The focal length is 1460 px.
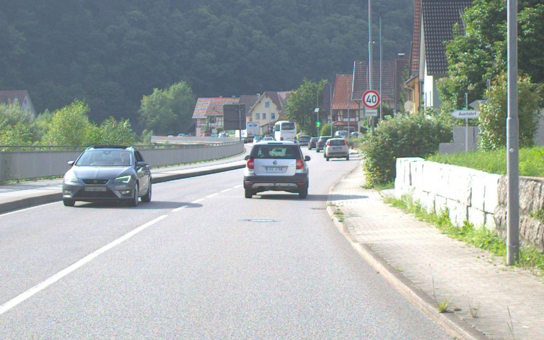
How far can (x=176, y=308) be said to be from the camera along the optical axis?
13733mm

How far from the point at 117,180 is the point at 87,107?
24477mm

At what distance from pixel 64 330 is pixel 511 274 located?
5877mm

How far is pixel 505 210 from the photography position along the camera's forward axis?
2058 centimetres

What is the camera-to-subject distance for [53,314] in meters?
13.0

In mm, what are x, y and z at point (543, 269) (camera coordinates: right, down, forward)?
(2979, 1086, 16100)

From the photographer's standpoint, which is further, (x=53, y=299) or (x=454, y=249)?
(x=454, y=249)

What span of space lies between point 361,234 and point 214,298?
1058cm

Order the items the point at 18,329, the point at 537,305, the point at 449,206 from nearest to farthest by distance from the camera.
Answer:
the point at 18,329, the point at 537,305, the point at 449,206

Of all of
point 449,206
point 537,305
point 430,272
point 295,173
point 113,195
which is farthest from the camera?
point 295,173

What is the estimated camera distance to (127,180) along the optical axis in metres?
35.3

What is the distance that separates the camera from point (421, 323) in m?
12.8

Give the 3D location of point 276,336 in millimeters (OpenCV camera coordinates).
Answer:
(34, 1345, 11878)

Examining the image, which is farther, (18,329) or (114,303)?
(114,303)

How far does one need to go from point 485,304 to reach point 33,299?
172 inches

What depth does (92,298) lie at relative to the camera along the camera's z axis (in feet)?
47.1

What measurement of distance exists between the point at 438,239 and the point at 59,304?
390 inches

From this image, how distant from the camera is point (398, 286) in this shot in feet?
52.6

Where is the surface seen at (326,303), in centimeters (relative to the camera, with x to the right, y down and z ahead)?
(53, 131, 1443)

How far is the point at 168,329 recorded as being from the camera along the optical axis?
12.2 metres

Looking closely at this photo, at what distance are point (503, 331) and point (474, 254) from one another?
7.51m

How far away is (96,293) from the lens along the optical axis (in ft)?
48.4

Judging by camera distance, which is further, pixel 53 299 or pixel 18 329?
pixel 53 299
